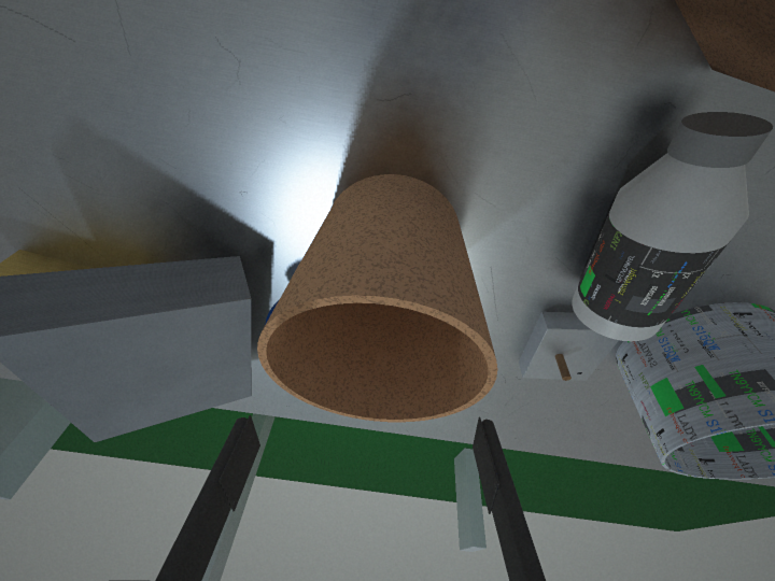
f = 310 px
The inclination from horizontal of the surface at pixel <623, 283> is 44 deg.
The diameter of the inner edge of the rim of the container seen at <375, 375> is 104 mm.
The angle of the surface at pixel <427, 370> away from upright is 4 deg.
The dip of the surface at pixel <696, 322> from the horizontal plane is 88 deg.
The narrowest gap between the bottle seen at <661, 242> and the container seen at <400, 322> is 79 mm.
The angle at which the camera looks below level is 44 deg.
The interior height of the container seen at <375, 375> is 108 mm.
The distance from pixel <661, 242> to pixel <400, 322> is 155 mm.
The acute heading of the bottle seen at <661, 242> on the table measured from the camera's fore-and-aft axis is 12 deg.
